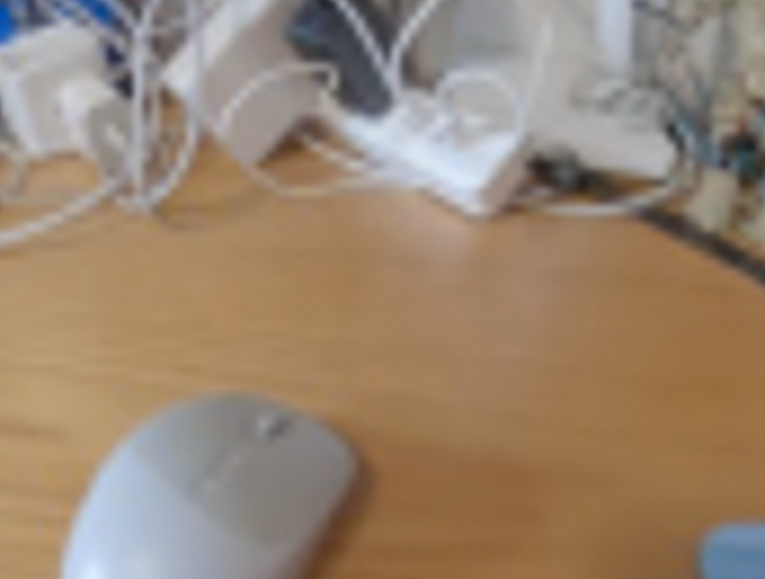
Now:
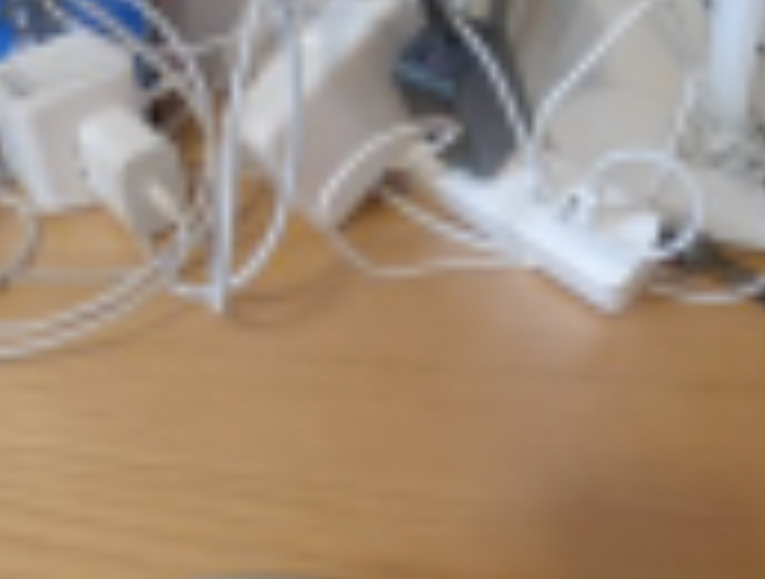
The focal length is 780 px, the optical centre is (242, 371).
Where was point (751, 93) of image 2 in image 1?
[633, 44]
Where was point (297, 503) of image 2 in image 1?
[193, 338]
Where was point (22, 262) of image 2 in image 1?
[12, 191]
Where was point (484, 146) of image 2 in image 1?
[366, 90]
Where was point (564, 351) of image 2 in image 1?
[434, 246]
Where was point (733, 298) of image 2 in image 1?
[606, 211]
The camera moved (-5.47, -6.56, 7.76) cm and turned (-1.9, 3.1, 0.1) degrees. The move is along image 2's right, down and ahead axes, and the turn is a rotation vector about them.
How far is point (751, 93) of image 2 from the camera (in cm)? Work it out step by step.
Match in image 1: (633, 44)
Lens distortion: too large to triangulate
Depth by eye ≈ 33.0 cm
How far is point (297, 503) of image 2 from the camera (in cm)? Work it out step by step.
Match in image 1: (193, 338)
Lens distortion: small
Corrected for the turn = (193, 338) rotated by (1.9, -3.1, -0.1) degrees = (150, 312)
Disparity in y = 312 - 503 = -191 px
Pixels from centre = 312 - 371 = -59 px
Depth = (focal length · move down - pixels from centre · move ahead) / disparity = (780 · (-6.56) - (-59) · 7.76) / (-191) = (-5116.8 - (-457.84)) / (-191) = -4658.96 / (-191) = 24.4 cm
